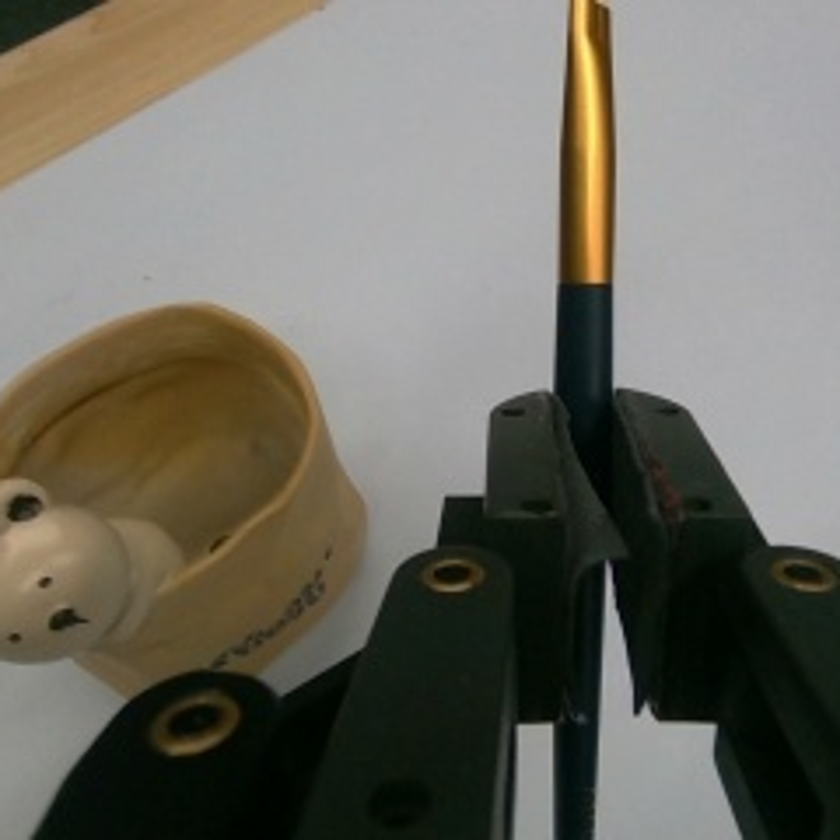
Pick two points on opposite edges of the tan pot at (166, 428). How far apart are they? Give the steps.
Actual span ≈ 9.1 cm
Edge pixels: (35, 364), (303, 632)
Apparent span = √((303 - 35)² + (632 - 364)²) = 379 px
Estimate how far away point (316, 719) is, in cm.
6.4
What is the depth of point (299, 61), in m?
0.329
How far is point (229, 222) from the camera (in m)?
0.287
